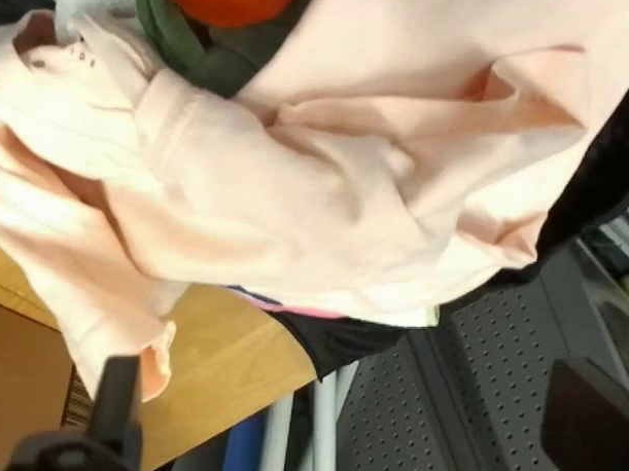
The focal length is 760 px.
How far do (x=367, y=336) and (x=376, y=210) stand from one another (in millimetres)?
246

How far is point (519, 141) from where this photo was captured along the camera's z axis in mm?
290

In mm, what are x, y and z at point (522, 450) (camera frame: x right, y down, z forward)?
(289, 305, 1102)

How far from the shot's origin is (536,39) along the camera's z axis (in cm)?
30.8

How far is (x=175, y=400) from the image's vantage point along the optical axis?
579 mm

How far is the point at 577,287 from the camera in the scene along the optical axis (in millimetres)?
1239

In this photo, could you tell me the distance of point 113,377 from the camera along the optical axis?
0.138m

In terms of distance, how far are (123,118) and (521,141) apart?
146 millimetres

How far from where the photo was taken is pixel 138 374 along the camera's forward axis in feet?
0.462

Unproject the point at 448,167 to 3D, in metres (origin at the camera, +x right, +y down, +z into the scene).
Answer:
(0.048, -0.025, 0.289)

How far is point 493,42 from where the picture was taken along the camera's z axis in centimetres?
30.4

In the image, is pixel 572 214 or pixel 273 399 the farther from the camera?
pixel 273 399

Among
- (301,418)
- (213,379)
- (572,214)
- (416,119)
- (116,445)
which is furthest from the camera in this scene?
(301,418)

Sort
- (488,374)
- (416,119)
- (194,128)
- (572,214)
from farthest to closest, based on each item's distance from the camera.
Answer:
(488,374)
(572,214)
(416,119)
(194,128)

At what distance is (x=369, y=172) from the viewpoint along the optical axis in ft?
0.940

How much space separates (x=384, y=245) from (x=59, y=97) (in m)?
0.134

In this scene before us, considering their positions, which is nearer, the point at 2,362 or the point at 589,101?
the point at 589,101

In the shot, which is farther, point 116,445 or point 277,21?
point 277,21

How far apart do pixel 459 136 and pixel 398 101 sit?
0.026 metres

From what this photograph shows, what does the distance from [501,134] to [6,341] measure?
349 mm

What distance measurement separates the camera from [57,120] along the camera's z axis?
27.7 cm

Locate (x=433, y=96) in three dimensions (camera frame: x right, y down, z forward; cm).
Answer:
(4.5, -5.4, 30.9)

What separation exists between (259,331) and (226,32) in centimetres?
26.8
